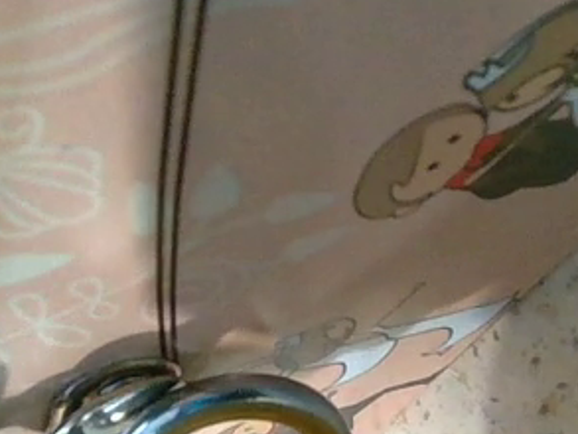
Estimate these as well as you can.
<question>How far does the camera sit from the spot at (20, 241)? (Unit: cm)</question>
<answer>5.7 cm</answer>
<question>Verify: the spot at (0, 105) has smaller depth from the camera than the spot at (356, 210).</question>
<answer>yep</answer>
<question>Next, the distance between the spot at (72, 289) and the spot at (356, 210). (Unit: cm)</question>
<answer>2.5 cm</answer>
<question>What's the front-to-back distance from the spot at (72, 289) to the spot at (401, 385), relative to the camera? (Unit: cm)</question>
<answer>4.8 cm</answer>
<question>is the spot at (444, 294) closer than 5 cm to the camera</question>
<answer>nope</answer>
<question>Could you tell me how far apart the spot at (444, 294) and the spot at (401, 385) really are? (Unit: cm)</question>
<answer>2.5 cm</answer>
